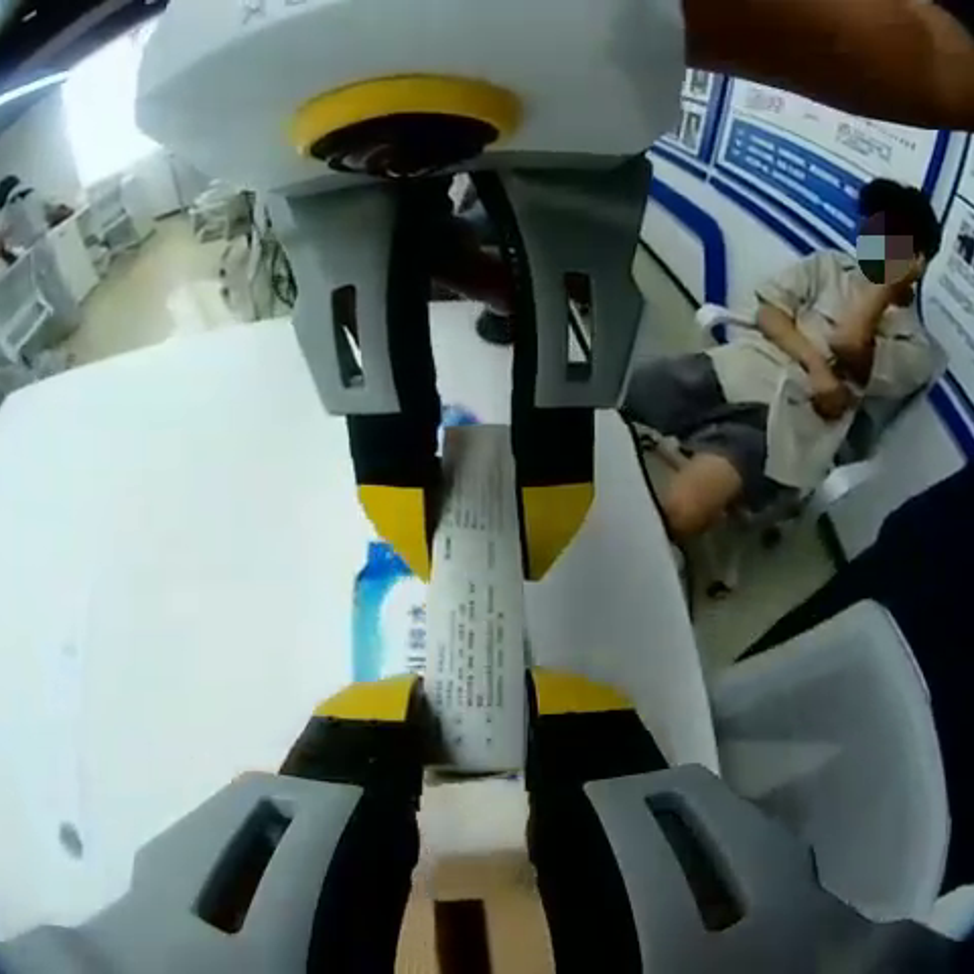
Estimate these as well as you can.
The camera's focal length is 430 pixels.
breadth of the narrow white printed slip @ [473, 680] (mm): 28
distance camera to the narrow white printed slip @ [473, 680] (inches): 4.4
